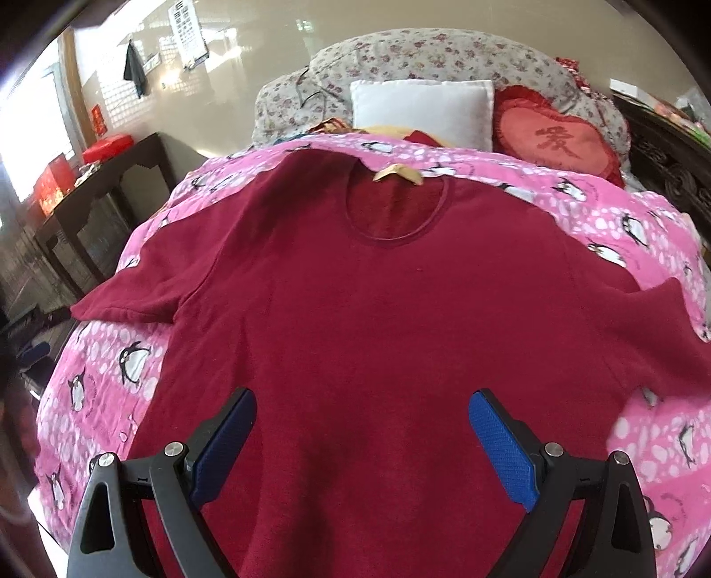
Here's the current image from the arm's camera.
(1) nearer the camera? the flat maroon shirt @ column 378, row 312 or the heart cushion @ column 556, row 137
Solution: It looks like the flat maroon shirt is nearer.
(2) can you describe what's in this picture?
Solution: a long-sleeved maroon top is spread out on a bed with a pink penguin-print sheet, with pillows and cushions behind it and two gripper fingers in front.
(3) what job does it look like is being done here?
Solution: probably folding a shirt
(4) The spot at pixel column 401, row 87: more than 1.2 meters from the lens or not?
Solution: No
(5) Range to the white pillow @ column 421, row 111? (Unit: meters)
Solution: Roughly 0.55 meters from the viewpoint.
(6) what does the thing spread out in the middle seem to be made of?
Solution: soft knit fabric
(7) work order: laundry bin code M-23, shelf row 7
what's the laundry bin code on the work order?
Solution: the laundry bin code is M-23.
